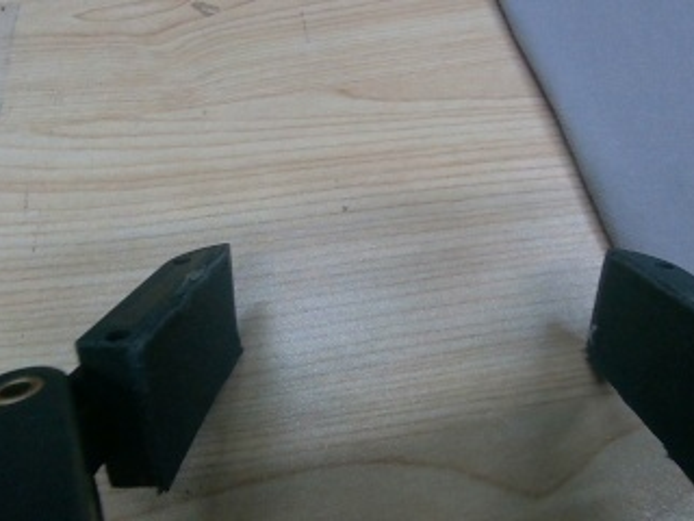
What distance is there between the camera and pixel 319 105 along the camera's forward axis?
13.8cm

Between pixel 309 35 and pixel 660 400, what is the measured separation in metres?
0.139

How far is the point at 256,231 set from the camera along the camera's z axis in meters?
0.119

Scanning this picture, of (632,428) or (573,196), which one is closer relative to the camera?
(632,428)

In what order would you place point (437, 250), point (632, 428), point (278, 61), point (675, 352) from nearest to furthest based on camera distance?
point (675, 352)
point (632, 428)
point (437, 250)
point (278, 61)

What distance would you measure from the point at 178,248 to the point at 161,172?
25 millimetres

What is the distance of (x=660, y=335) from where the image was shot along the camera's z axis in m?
0.070

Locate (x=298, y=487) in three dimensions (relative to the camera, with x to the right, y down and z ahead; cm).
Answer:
(-0.9, 4.4, 9.1)

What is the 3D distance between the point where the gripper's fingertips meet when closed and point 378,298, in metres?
0.009

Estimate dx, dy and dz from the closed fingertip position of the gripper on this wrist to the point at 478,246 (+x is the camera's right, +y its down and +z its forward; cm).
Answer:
(1.7, -1.1, 0.1)

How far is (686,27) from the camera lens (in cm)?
14.8

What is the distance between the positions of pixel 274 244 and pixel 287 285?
1.2cm

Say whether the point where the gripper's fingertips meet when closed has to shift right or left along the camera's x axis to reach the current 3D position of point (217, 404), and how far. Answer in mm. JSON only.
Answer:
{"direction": "left", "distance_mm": 42}

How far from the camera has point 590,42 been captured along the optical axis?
0.146 meters

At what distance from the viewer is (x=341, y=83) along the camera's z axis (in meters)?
0.142

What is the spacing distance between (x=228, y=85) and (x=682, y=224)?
13.1 cm

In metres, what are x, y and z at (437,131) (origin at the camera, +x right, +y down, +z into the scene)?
(0.025, -0.036, 0.131)

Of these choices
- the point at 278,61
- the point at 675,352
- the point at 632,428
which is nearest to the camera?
the point at 675,352

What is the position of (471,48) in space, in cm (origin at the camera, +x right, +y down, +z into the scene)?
(3.9, -6.7, 14.6)

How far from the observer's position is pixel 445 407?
0.097m

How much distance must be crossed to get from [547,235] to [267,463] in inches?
3.26

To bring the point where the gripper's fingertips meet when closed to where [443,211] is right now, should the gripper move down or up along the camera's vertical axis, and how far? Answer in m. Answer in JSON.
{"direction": "up", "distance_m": 0.020}

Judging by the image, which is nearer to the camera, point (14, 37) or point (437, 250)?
point (437, 250)

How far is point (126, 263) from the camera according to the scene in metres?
0.116

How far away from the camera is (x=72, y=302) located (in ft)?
0.367

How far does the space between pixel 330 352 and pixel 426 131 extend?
0.068 metres

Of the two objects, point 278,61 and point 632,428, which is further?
point 278,61
